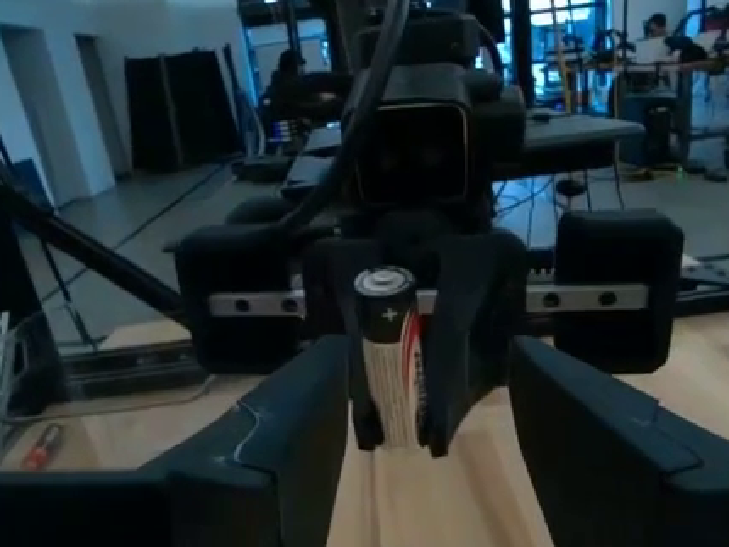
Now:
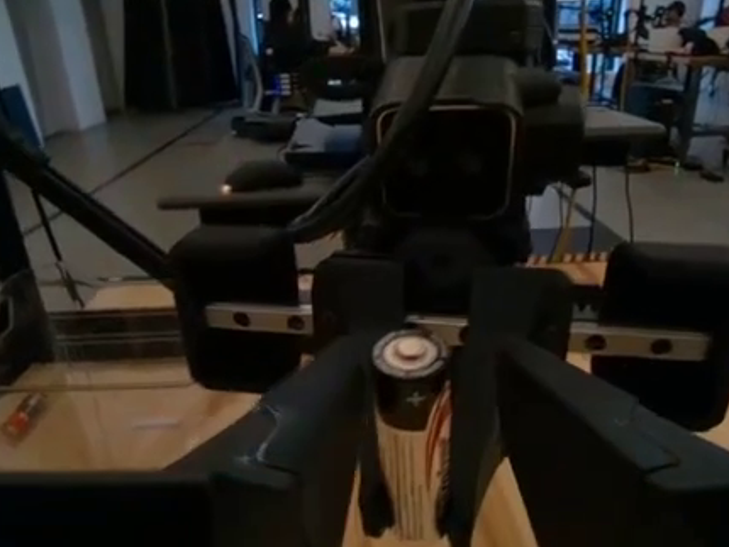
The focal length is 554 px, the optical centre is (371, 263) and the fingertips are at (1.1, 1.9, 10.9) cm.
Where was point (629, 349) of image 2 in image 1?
[580, 303]
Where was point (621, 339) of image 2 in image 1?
[572, 295]
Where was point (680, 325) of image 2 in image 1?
[623, 280]
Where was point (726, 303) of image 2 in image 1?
[656, 255]
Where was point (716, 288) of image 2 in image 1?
[645, 242]
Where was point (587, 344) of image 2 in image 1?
[544, 302]
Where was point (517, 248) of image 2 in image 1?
[480, 224]
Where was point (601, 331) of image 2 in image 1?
[554, 289]
